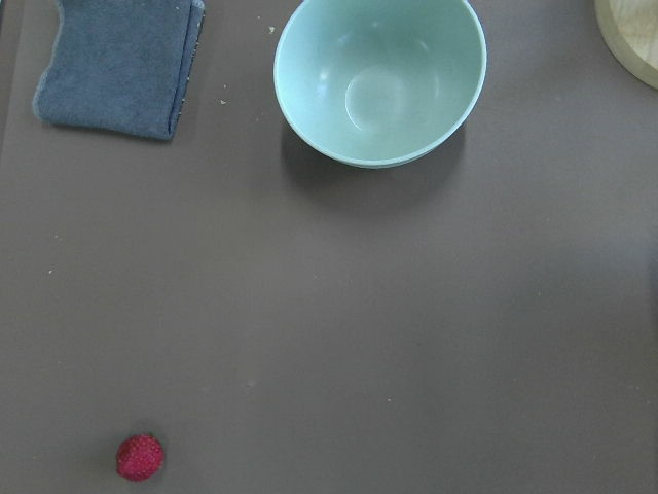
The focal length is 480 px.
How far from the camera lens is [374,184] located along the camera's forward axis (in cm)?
34.8

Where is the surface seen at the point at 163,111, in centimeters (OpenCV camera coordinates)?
(-13.0, -10.4, 37.1)

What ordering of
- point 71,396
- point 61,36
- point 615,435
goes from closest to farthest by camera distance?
point 615,435 < point 71,396 < point 61,36

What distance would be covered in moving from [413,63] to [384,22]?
0.036 m

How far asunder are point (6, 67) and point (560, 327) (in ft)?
1.635

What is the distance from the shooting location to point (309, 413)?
33.6cm

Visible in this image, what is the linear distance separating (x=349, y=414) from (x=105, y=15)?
14.73 inches

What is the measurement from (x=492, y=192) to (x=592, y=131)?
7.9 centimetres

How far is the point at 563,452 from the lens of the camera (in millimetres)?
305

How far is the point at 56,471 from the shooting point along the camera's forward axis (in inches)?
14.23

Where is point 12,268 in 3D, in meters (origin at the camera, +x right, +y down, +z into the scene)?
(-0.262, 0.019, 0.391)

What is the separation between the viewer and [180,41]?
37.8 centimetres

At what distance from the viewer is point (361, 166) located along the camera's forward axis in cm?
30.2

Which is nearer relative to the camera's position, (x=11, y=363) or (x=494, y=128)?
(x=494, y=128)

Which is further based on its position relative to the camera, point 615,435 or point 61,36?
point 61,36

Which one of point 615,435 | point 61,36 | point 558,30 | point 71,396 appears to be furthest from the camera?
point 61,36

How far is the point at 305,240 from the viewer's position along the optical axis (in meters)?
0.352

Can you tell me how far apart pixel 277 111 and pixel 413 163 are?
114mm

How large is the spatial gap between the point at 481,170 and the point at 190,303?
0.772 ft

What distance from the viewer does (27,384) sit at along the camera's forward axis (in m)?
0.375

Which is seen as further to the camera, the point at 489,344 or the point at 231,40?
the point at 231,40

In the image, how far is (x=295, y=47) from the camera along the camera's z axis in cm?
32.1

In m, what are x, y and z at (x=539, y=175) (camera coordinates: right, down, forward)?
(0.145, -0.049, 0.330)
